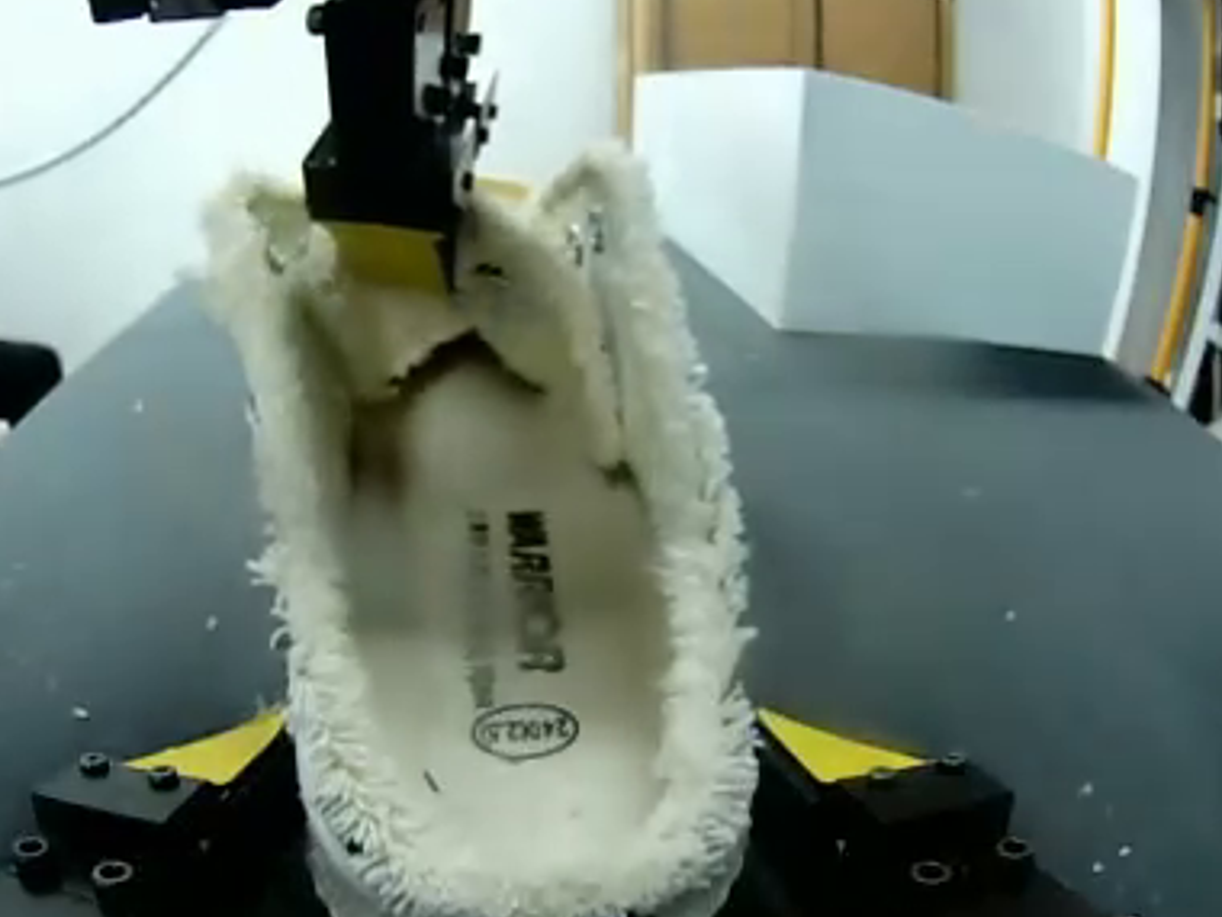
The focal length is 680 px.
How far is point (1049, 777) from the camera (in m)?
0.110
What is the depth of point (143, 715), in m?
0.130
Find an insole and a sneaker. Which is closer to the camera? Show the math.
Insole: at (503, 590), depth ≈ 13.8 cm
Sneaker: at (545, 744), depth ≈ 10.5 cm
Comparison: 10.5 < 13.8
Answer: sneaker
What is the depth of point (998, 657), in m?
0.143
